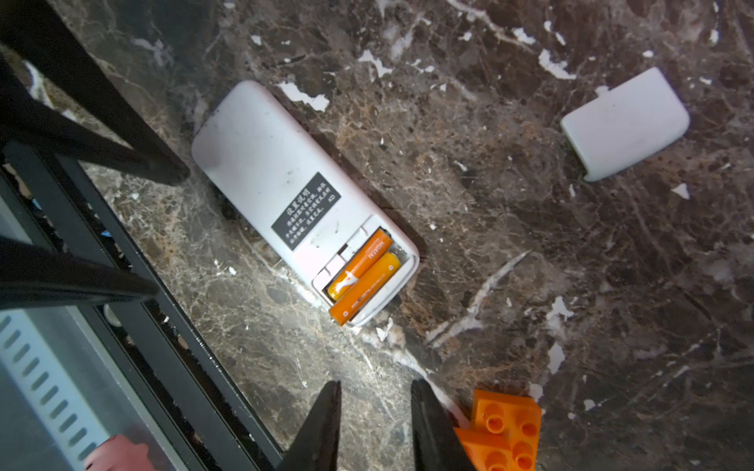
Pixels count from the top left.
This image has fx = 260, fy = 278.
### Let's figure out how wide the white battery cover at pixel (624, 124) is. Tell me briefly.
Maybe 3.6 centimeters.

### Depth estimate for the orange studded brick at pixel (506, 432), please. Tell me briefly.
Approximately 13.4 centimeters.

